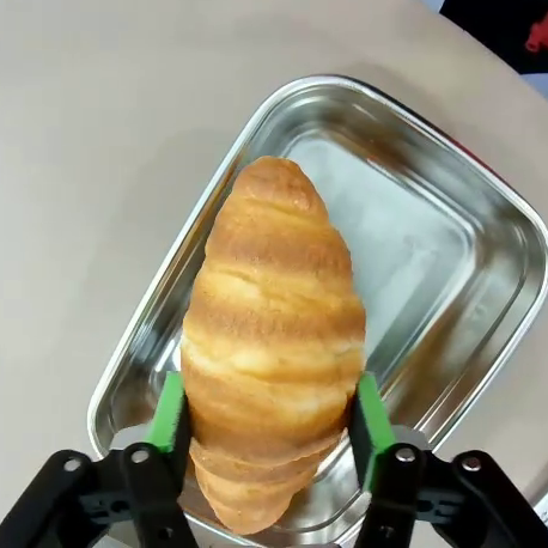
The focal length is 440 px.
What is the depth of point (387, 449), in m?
0.10
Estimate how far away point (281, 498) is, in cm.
14.1
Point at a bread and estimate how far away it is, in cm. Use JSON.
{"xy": [273, 341], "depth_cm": 11.6}
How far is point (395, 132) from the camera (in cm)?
15.0
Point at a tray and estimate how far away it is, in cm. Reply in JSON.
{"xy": [451, 249], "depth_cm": 19.1}
